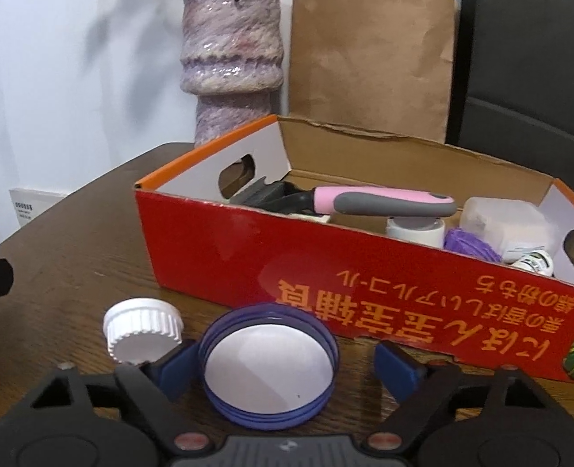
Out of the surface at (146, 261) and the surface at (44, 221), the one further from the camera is the surface at (44, 221).
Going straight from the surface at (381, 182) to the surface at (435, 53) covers 176 millimetres.
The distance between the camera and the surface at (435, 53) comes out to 317 millimetres.
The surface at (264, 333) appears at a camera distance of 147 millimetres.
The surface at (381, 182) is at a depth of 357 millimetres.
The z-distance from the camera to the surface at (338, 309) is 164 millimetres.
